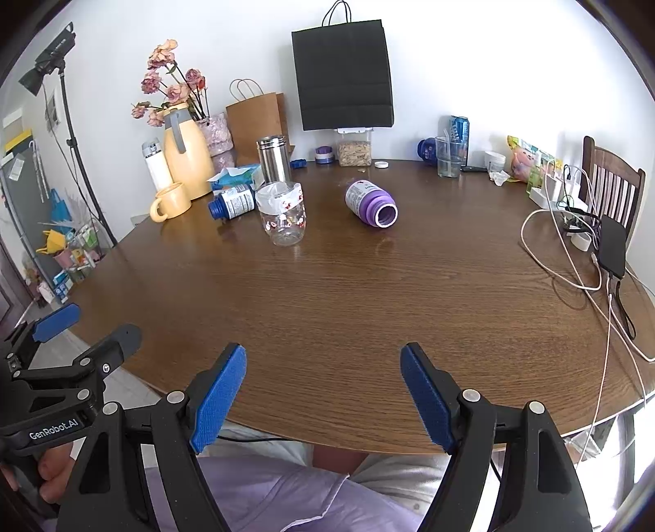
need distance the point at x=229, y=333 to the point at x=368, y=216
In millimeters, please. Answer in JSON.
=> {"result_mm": 273}
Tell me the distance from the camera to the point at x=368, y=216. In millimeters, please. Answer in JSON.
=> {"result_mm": 394}
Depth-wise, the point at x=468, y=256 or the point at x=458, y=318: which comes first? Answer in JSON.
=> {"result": "point at x=458, y=318"}
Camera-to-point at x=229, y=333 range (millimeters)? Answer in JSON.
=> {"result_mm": 284}
